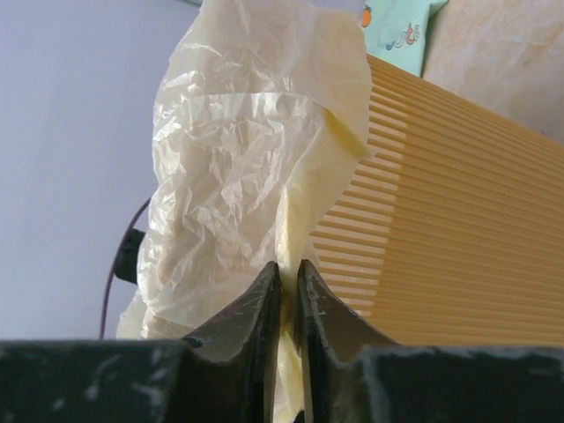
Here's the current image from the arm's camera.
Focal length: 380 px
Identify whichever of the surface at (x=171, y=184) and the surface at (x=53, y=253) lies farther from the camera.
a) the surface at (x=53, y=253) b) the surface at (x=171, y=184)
a
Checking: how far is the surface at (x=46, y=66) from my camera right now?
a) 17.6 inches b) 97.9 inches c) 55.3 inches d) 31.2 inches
d
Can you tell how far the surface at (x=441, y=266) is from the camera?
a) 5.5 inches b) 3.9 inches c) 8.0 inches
c
